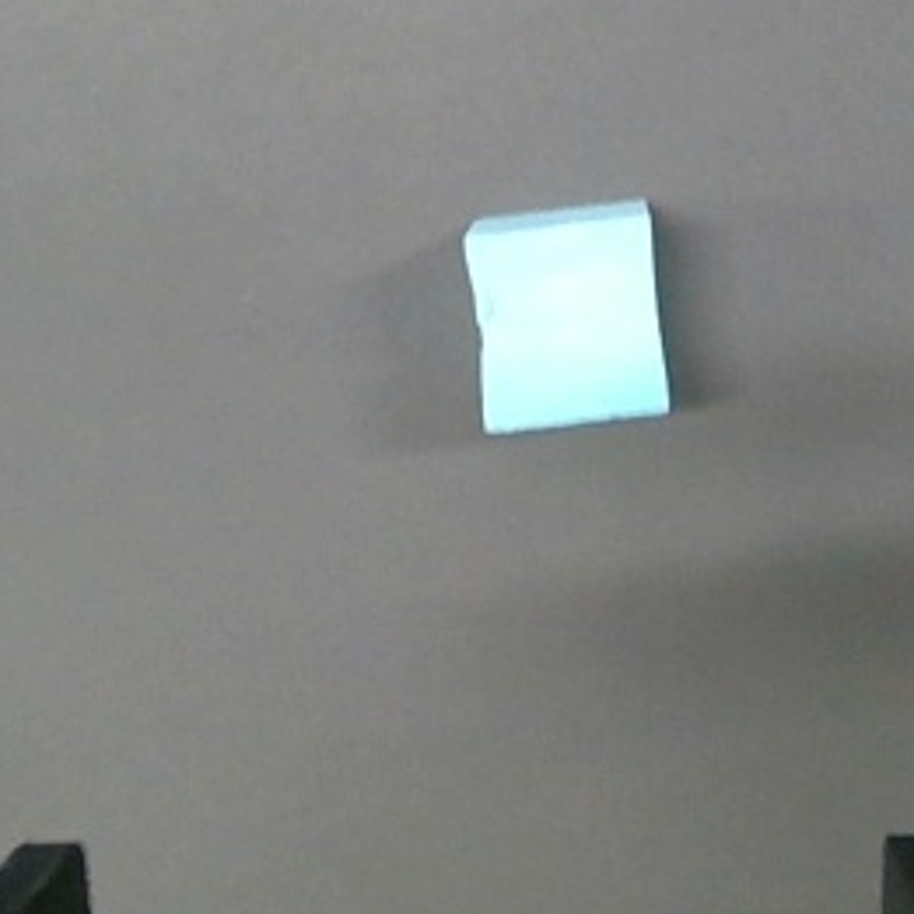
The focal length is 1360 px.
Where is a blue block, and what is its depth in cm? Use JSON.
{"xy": [562, 278], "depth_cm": 41.2}
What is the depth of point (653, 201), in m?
0.467
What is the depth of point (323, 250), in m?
0.471
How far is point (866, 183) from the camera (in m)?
0.465
